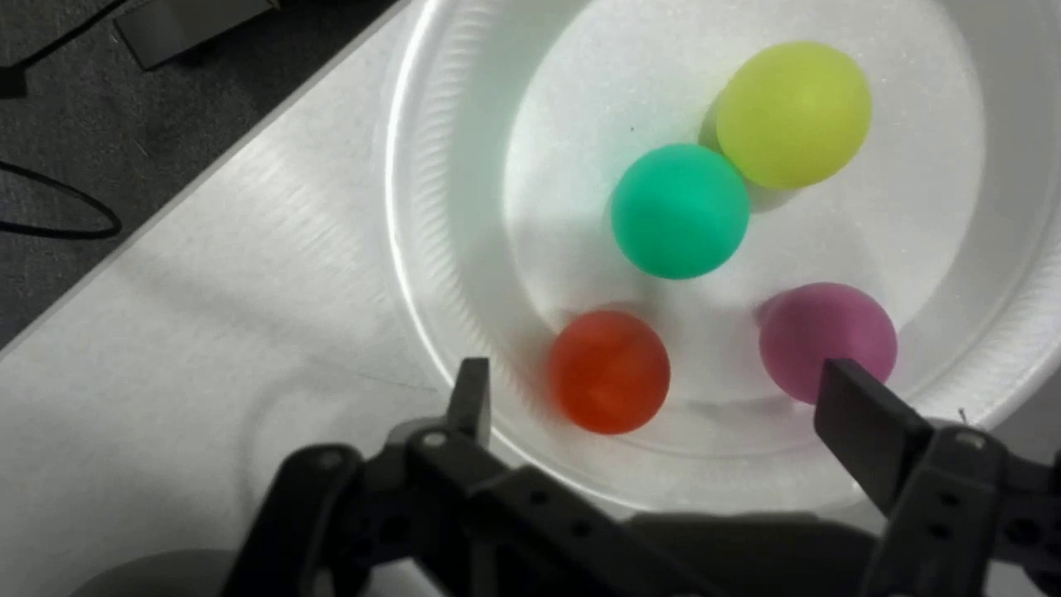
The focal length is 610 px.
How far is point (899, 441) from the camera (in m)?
0.125
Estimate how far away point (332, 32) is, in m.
0.904
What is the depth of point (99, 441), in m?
0.229
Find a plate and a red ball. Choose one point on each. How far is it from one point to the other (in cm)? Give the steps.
Plate: at (432, 167), depth ≈ 17.8 cm
Red ball: at (610, 371), depth ≈ 18.8 cm
Offset in the image plane ≈ 8.1 cm
Depth offset = 18.8 - 17.8 = 1.0 cm
Straight-line distance = sqrt(offset in the image plane^2 + depth offset^2) = sqrt(8.1^2 + 1.0^2) = 8.2 cm
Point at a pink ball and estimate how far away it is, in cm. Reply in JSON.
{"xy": [821, 340], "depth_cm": 18.0}
